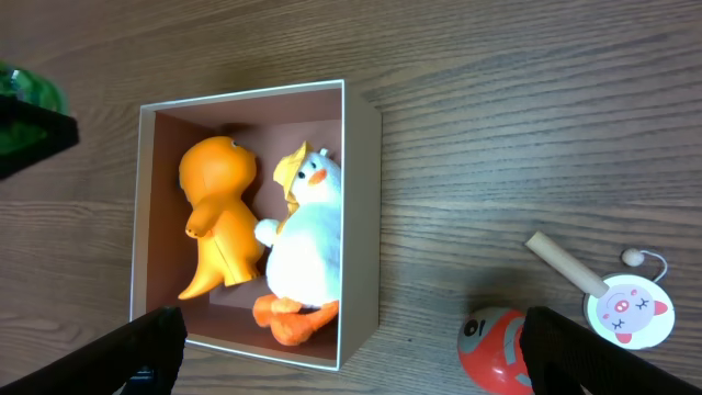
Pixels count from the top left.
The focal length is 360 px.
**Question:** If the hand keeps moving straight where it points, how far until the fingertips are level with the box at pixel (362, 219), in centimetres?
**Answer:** 16.6 centimetres

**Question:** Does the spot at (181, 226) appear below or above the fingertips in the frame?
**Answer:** Above

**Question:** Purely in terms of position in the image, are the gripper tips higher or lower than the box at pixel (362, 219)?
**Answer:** Lower

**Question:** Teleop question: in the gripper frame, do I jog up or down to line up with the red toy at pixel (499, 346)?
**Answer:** Down

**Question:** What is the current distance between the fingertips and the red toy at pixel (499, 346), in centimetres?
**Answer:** 17.2 centimetres

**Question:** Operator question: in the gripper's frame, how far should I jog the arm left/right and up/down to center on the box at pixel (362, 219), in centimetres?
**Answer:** Right 1.0 centimetres / down 5.7 centimetres

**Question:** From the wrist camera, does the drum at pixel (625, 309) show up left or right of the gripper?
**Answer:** Right

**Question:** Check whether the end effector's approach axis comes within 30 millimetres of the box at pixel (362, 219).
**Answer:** No

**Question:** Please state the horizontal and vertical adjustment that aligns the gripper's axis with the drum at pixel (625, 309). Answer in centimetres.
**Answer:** Right 18.8 centimetres / down 9.8 centimetres

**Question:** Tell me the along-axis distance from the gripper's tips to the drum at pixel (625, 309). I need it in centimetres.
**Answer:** 11.5 centimetres

